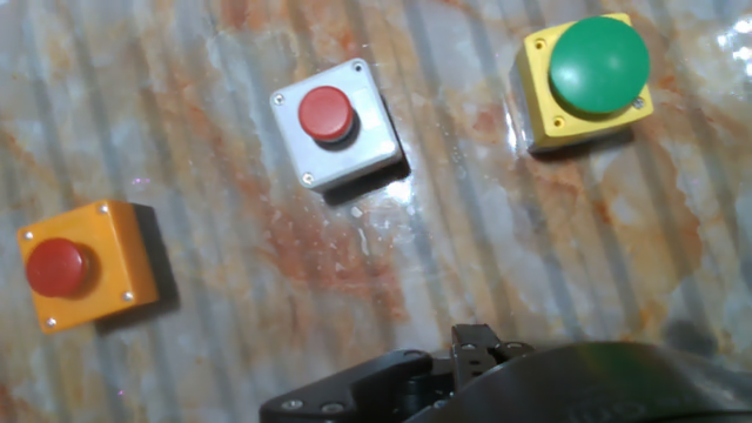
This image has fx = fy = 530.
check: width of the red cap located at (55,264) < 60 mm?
yep

